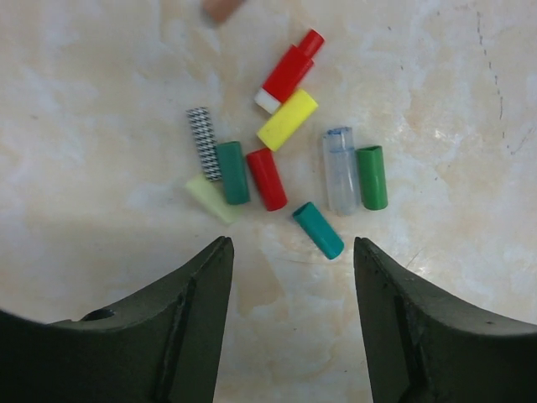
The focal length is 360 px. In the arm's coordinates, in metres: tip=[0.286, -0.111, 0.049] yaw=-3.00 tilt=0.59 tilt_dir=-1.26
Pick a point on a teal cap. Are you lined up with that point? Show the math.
Teal cap: at (318, 229)
Spot straight below the gripper: (300, 219)
Gap right in the picture ≈ 0.009 m
Gap up in the picture ≈ -0.004 m
Picture right, in the arm's axes = (cos(yaw), sin(yaw)) = (cos(-3.00), sin(-3.00)) = (-0.990, -0.141)
Picture up, in the arm's axes = (-sin(yaw), cos(yaw)) = (0.141, -0.990)
Move = gap right × picture right + gap up × picture up = 0.009 × (-0.990, -0.141) + (-0.004) × (0.141, -0.990) = (-0.009, 0.003) m
New position = tip + move = (0.286, -0.111) + (-0.009, 0.003) = (0.277, -0.108) m
Distance to move = √((-0.009)² + 0.003²) = 0.009 m
Lined up (within 0.02 m)? 0.009 < 0.02, so yes
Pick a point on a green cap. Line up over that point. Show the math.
Green cap: at (372, 177)
Spot straight below the gripper: (300, 219)
Gap right in the picture ≈ 0.034 m
Gap up in the picture ≈ 0.023 m
Picture right, in the arm's axes = (cos(yaw), sin(yaw)) = (cos(-3.00), sin(-3.00)) = (-0.990, -0.141)
Picture up, in the arm's axes = (-sin(yaw), cos(yaw)) = (0.141, -0.990)
Move = gap right × picture right + gap up × picture up = 0.034 × (-0.990, -0.141) + 0.023 × (0.141, -0.990) = (-0.030, -0.028) m
New position = tip + move = (0.286, -0.111) + (-0.030, -0.028) = (0.256, -0.139) m
Distance to move = √((-0.030)² + (-0.028)²) = 0.041 m
Lined up before moving (within 0.02 m)? 0.041 ≥ 0.02, so no
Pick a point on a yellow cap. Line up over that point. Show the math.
Yellow cap: at (287, 119)
Spot straight below the gripper: (300, 219)
Gap right in the picture ≈ -0.007 m
Gap up in the picture ≈ 0.049 m
Picture right, in the arm's axes = (cos(yaw), sin(yaw)) = (cos(-3.00), sin(-3.00)) = (-0.990, -0.141)
Picture up, in the arm's axes = (-sin(yaw), cos(yaw)) = (0.141, -0.990)
Move = gap right × picture right + gap up × picture up = -0.007 × (-0.990, -0.141) + 0.049 × (0.141, -0.990) = (0.014, -0.048) m
New position = tip + move = (0.286, -0.111) + (0.014, -0.048) = (0.300, -0.159) m
Distance to move = √(0.014² + (-0.048)²) = 0.050 m
Lined up before moving (within 0.02 m)? 0.050 ≥ 0.02, so no
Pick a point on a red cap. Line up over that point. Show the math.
Red cap: at (266, 178)
Spot straight below the gripper: (300, 219)
Gap right in the picture ≈ -0.017 m
Gap up in the picture ≈ 0.022 m
Picture right, in the arm's axes = (cos(yaw), sin(yaw)) = (cos(-3.00), sin(-3.00)) = (-0.990, -0.141)
Picture up, in the arm's axes = (-sin(yaw), cos(yaw)) = (0.141, -0.990)
Move = gap right × picture right + gap up × picture up = -0.017 × (-0.990, -0.141) + 0.022 × (0.141, -0.990) = (0.020, -0.019) m
New position = tip + move = (0.286, -0.111) + (0.020, -0.019) = (0.306, -0.130) m
Distance to move = √(0.020² + (-0.019)²) = 0.028 m
Lined up before moving (within 0.02 m)? 0.028 ≥ 0.02, so no
